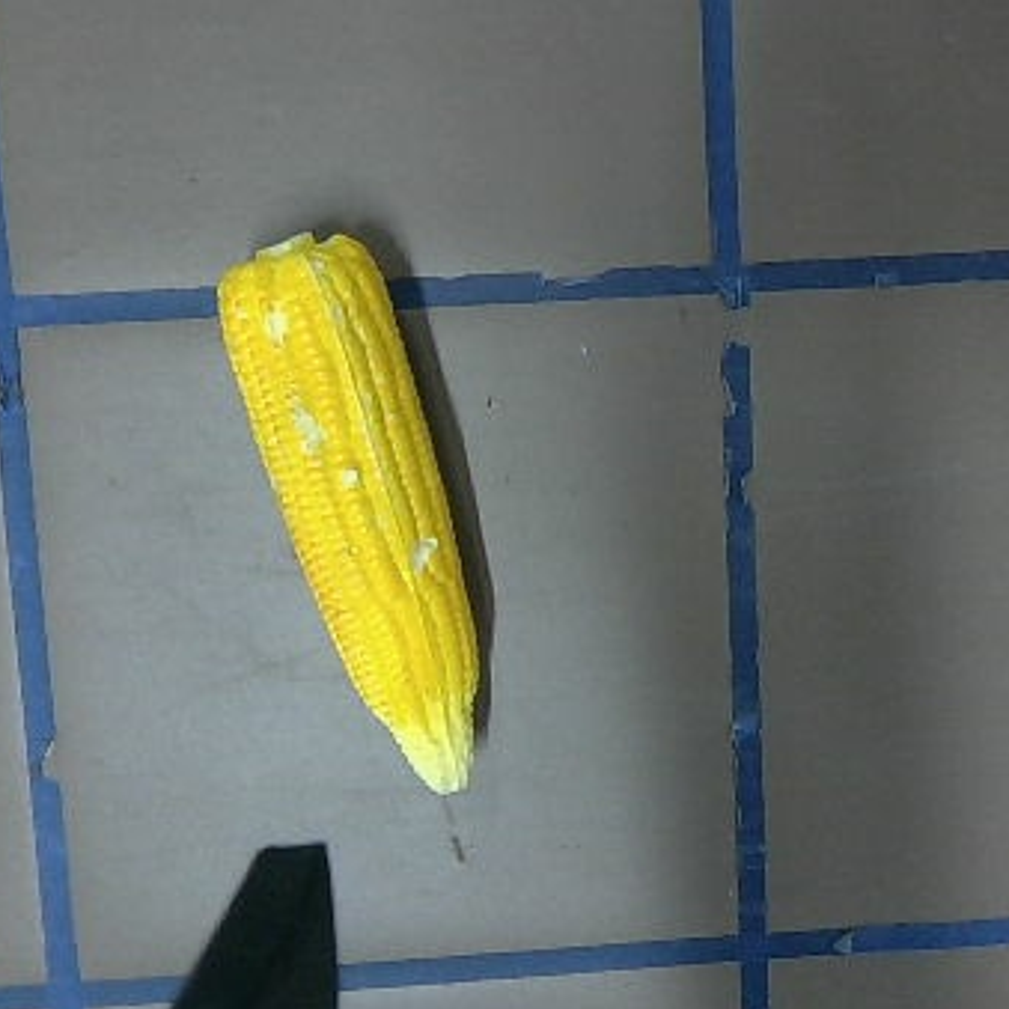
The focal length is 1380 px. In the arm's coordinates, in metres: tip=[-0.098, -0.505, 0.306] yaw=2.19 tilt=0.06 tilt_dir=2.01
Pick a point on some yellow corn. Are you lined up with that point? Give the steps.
Yellow corn: pixel (358, 495)
Spot straight below the gripper: (621, 441)
Error right in the image ≈ -0.082 m
Error up in the image ≈ -0.007 m
Image right, in the arm's axes = (cos(yaw), sin(yaw)) = (cos(2.19), sin(2.19)) = (-0.580, 0.814)
Image up, in the arm's axes = (-sin(yaw), cos(yaw)) = (-0.814, -0.580)
Move = error right × image right + error up × image up = -0.082 × (-0.580, 0.814) + (-0.007) × (-0.814, -0.580) = (0.053, -0.063) m
New position = tip + move = (-0.098, -0.505) + (0.053, -0.063) = (-0.045, -0.568) m
Distance to move = √(0.053² + (-0.063)²) = 0.082 m
Lined up (within 0.02 m)? 0.082 ≥ 0.02, so no
